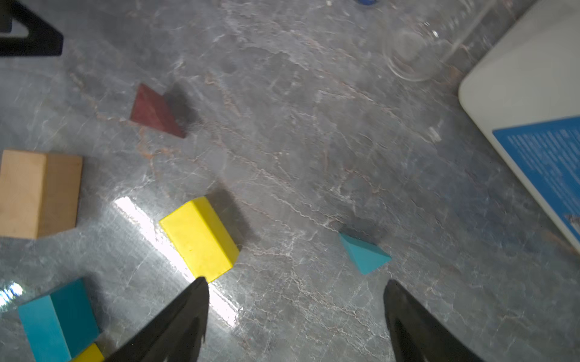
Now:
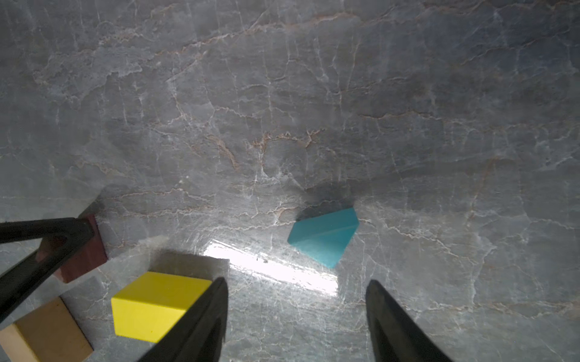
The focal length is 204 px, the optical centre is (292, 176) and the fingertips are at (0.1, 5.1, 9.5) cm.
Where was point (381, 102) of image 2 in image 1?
[423, 199]
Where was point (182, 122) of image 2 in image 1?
[310, 120]
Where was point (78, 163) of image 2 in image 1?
[207, 79]
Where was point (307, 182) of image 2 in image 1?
[360, 213]
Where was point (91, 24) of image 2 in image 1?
[294, 16]
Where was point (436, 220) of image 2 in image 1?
[412, 282]
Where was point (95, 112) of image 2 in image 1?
[252, 62]
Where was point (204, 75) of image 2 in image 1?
[344, 107]
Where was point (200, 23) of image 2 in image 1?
[361, 81]
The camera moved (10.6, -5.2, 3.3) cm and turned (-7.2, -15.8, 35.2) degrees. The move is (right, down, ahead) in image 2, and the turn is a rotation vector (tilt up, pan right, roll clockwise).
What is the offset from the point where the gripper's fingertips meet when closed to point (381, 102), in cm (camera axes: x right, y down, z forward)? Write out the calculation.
Same point in image 1: (423, 199)
Lens distortion: small
Corrected for the turn = (423, 199) rotated by (7.2, 15.8, -35.2) degrees = (499, 55)
Shift in x = 499 − 381 = 118 px
Pixels from centre = 499 − 292 = 207 px
Depth = (focal length × move right − pixels from centre × move ahead) ÷ shift = (204 × 10.6 − 207 × 3.3) ÷ 118 = (2162.4 − 683.1) ÷ 118 = 1479.3 ÷ 118 = 12.5 cm
Right of the camera ≈ 5.4 cm
Down from the camera ≈ -4.2 cm
From the fingertips = (right, down, depth) − fingertips = (5.4, -4.2, 12.5) − (0.1, 5.1, 9.5) = (5.3, -9.3, 3.0) cm
Between the fingers? no
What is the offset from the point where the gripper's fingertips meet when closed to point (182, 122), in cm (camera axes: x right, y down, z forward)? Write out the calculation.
Same point in image 1: (310, 120)
Lens distortion: small
Corrected for the turn = (310, 120) rotated by (7.2, 15.8, -35.2) degrees = (320, 72)
Shift in x = 320 − 182 = 138 px
Pixels from centre = 320 − 292 = 28 px
Depth = (focal length × move right − pixels from centre × move ahead) ÷ shift = (204 × 10.6 − 28 × 3.3) ÷ 138 = (2162.4 − 92.4) ÷ 138 = 2070 ÷ 138 = 15.0 cm
Right of the camera ≈ -8.1 cm
Down from the camera ≈ -3.7 cm
From the fingertips = (right, down, depth) − fingertips = (-8.1, -3.7, 15.0) − (0.1, 5.1, 9.5) = (-8.2, -8.8, 5.5) cm
Between the fingers? no
